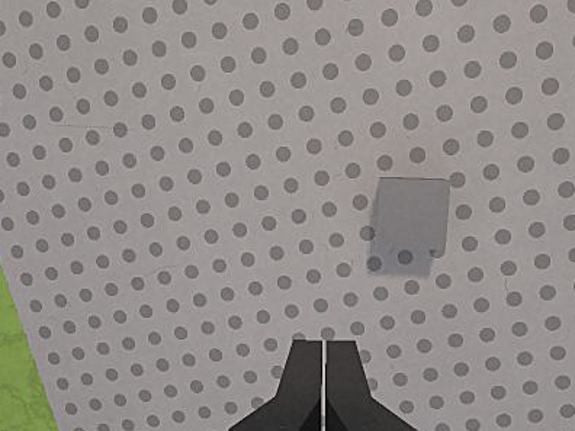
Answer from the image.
### how far away is the block near [413, 212] from the camera in this shot
Reply in plain English.
Somewhere near 18.3 cm.

### Where along the depth axis is the surface at [365, 93], counting from the camera? Reply in plain English.
Close to 20.9 cm.

### At what distance from the camera does the surface at [385, 42] appear? Reply in plain English.
Looks like 20.5 cm.

### does the surface at [0, 2] sit further than 10 cm away from the lens
yes

### Guess how far the surface at [344, 219] is from the lens. Reply in plain English.
21.6 cm from the camera.

### What's the distance to the surface at [442, 167] from the camera position? Reply in plain English.
20.5 cm, roughly.

### depth from camera for the surface at [150, 322]
Reply in plain English.
About 24.2 cm from the camera.

